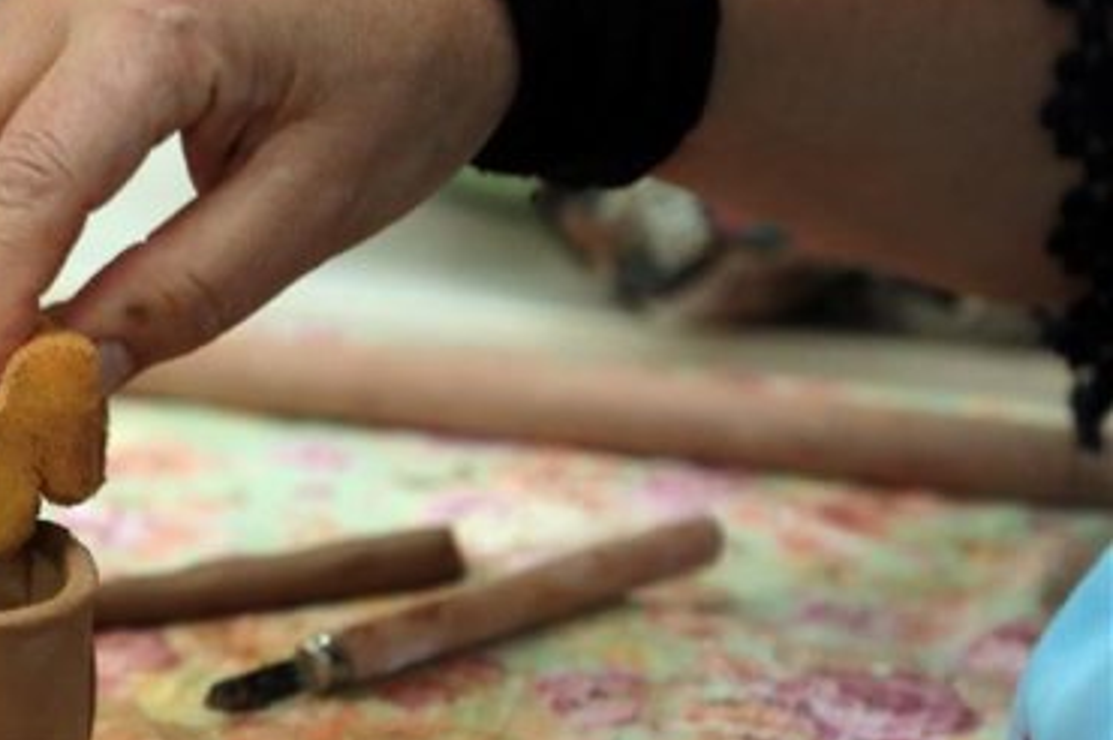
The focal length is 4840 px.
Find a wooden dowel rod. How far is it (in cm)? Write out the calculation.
Position in the image: (281, 579)
Opposite edges: (94, 609), (458, 551)
Size in the image = √((458 - 94)² + (609 - 551)²) = 369 px
Real size ≈ 9.2 cm
Depth = focal length · real size / size in the image = 4840 · 9.2 / 369 = 120.7 cm
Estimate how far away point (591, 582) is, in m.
1.21
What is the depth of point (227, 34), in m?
1.08
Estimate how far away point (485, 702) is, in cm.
117.0
